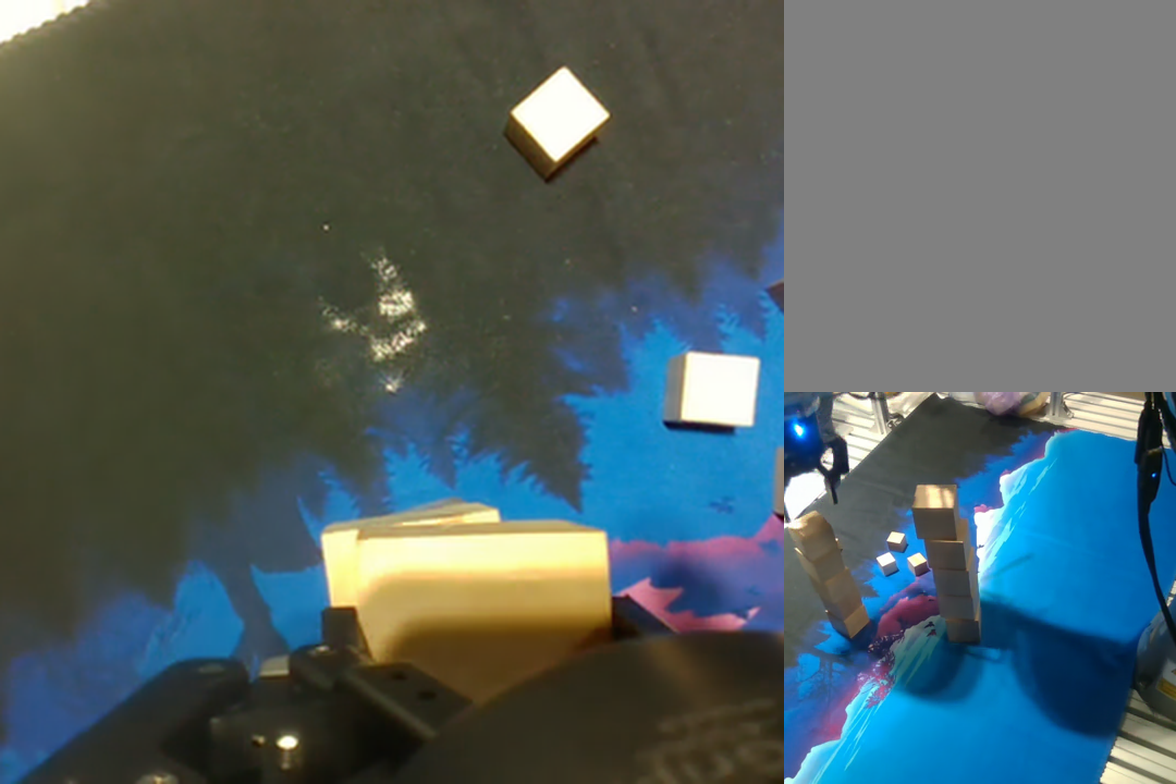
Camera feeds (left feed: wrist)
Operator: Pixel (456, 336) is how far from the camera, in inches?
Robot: approximately 18.3 in
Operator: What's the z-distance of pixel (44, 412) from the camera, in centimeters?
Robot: approximately 45.8 cm
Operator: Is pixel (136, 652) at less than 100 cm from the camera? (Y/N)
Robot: Y
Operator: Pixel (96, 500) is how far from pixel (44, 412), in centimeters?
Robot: approximately 4.9 cm
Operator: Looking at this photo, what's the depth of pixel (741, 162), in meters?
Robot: approximately 0.470 m
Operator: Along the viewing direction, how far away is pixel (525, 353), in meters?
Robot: approximately 0.464 m
